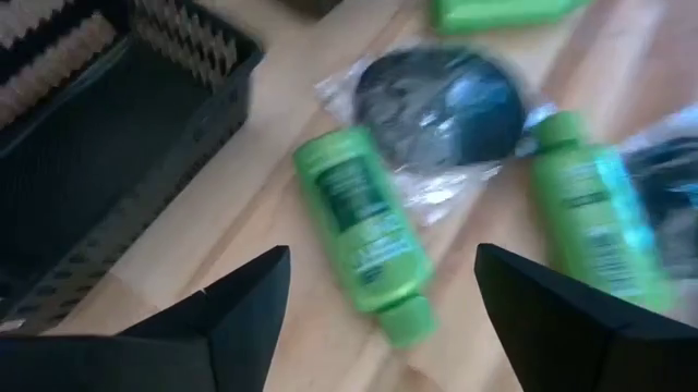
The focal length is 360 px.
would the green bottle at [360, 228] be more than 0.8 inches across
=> yes
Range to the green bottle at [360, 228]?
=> 15.3 centimetres
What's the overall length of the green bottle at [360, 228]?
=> 10.0 centimetres
